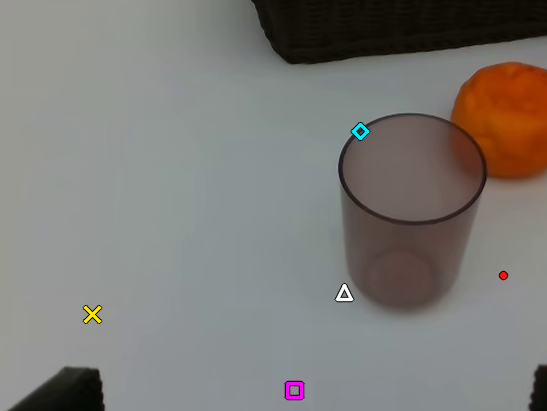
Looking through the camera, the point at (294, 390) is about 37.0 cm away.
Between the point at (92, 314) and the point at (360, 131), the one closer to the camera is the point at (360, 131).
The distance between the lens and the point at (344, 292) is 40.2 cm.
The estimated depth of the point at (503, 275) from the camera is 40.0 cm.
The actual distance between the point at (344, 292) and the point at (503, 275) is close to 9.6 cm.
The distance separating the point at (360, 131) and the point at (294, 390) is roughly 14.7 cm.
